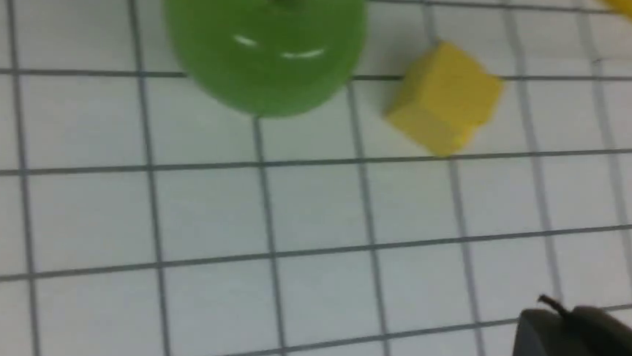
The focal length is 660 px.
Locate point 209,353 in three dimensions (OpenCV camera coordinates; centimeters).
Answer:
(-4.3, 7.2, 26.7)

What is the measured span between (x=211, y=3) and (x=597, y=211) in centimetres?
22.1

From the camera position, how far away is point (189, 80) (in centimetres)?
28.1

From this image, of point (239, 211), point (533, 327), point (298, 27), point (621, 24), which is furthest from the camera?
point (621, 24)

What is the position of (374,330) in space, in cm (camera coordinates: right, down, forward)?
(2.6, 6.8, 29.1)

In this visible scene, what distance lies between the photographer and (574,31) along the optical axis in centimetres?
35.0

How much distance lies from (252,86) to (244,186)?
5.4 cm

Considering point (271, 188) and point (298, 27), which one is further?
point (271, 188)

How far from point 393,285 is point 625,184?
139mm

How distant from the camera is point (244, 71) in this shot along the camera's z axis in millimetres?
239

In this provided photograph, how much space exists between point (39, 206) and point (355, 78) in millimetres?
147

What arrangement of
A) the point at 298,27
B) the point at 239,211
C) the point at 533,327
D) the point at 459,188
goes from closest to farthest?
the point at 533,327 → the point at 298,27 → the point at 239,211 → the point at 459,188

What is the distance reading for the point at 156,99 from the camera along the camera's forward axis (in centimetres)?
27.5

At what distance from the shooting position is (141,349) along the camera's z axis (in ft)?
0.851

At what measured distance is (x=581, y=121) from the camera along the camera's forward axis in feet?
1.122

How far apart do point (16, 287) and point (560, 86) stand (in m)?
0.271

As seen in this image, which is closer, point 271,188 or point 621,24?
point 271,188

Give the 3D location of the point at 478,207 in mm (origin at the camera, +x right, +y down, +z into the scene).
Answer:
(77, 14, 316)

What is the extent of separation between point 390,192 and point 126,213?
0.117m

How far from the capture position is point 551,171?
1.088 ft

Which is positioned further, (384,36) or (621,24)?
(621,24)

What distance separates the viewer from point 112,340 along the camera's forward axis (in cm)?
25.6

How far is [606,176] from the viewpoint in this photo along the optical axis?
341 millimetres
